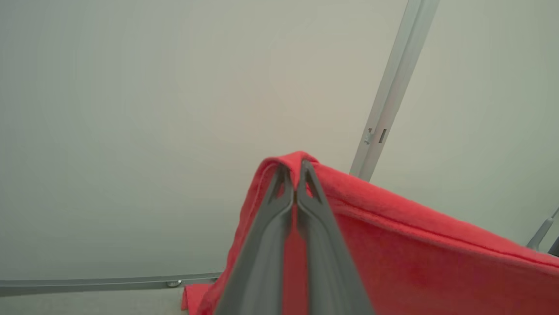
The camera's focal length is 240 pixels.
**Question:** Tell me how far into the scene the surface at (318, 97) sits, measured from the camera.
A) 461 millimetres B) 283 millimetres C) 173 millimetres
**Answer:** A) 461 millimetres

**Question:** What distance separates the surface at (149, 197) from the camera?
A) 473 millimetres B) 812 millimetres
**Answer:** A) 473 millimetres

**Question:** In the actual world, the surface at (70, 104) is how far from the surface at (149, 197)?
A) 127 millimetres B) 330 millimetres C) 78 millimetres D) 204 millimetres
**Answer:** D) 204 millimetres

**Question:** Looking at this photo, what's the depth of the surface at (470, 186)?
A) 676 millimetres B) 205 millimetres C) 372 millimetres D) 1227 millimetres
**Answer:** A) 676 millimetres

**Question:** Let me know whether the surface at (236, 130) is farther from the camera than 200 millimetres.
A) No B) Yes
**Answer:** B) Yes

